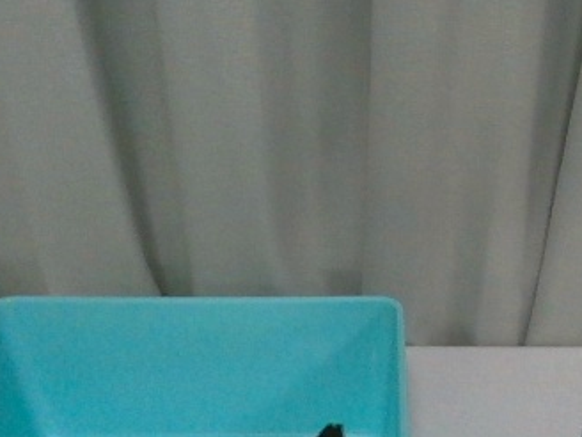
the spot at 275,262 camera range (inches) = 19.3
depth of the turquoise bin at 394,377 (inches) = 14.1
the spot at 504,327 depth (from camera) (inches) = 20.2
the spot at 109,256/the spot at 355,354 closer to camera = spot at 355,354
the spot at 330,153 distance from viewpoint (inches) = 18.4
